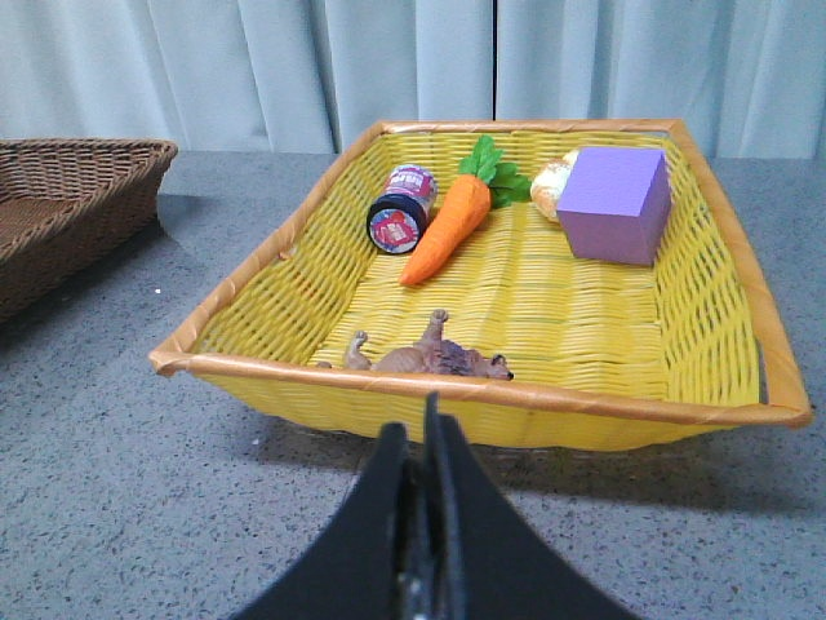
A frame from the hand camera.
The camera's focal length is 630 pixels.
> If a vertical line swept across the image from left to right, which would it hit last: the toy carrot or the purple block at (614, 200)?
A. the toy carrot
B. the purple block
B.
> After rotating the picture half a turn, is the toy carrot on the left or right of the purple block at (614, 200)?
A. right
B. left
A.
